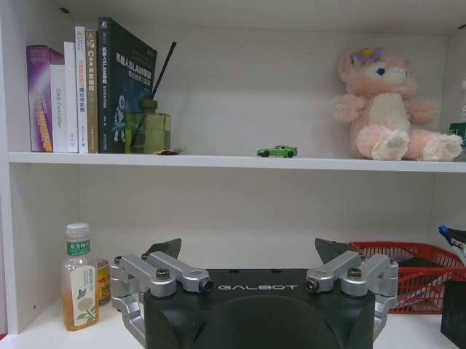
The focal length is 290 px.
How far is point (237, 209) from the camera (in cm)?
76.9
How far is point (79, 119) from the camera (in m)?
0.553
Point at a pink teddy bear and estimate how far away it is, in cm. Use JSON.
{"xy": [385, 109], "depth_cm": 63.6}
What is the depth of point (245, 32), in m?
0.723
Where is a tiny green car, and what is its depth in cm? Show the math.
Position in the image: (277, 152)
Edge pixels: (256, 151), (297, 151)
Size in pixels = 297 - 256 = 41 px
Real size ≈ 8.3 cm
Distance from the camera = focal length × real size / size in pixels = 290 × 8.3 / 41 = 58.7 cm
